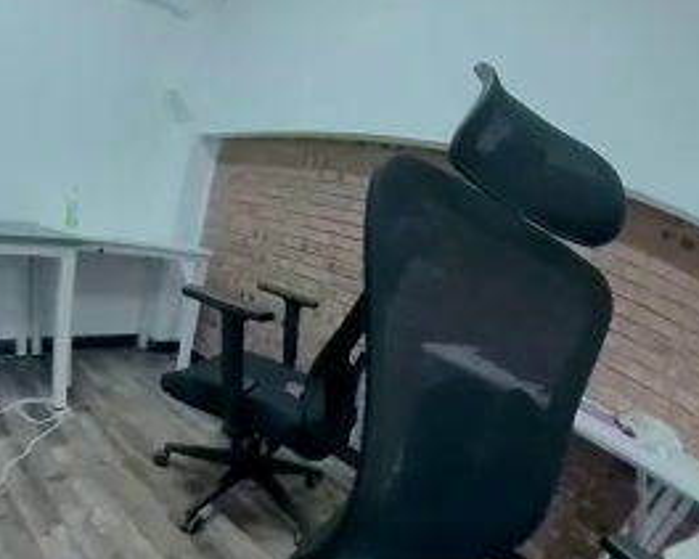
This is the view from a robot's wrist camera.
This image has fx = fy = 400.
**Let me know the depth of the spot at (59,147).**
1.88 m.

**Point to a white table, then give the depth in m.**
(1,245), 1.17 m

